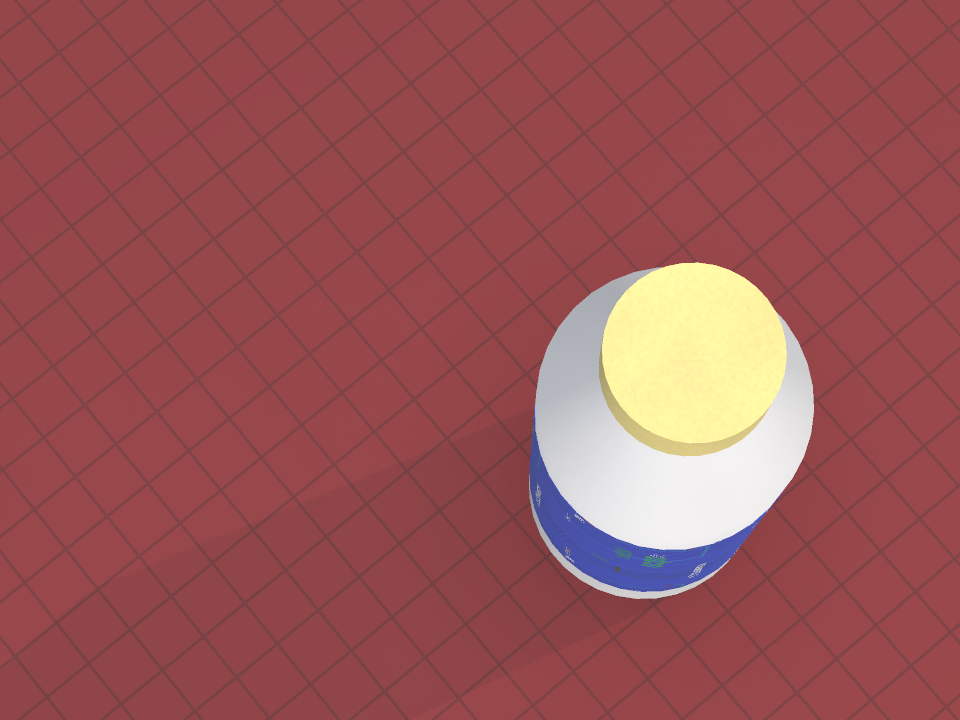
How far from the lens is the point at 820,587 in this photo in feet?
1.763

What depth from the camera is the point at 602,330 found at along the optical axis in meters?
0.425

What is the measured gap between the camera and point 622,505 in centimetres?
43.3

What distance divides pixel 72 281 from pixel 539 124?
0.111m

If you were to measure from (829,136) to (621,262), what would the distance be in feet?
0.182

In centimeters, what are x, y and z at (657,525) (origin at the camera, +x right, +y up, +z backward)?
(3.1, -2.9, -43.5)

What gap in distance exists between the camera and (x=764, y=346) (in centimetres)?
40.1

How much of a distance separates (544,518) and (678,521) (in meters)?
0.079

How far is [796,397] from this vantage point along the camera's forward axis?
43.3 cm

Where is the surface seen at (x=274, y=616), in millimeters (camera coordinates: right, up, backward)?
(-45, -56, -537)

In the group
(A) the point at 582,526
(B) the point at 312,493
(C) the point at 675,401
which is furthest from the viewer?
(B) the point at 312,493

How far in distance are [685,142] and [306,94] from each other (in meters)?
0.087

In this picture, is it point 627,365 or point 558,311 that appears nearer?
point 627,365

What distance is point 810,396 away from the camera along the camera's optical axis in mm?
442

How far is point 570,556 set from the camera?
1.687ft

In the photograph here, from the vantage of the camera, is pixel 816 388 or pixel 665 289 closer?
pixel 665 289

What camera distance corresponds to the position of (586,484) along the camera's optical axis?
435 mm
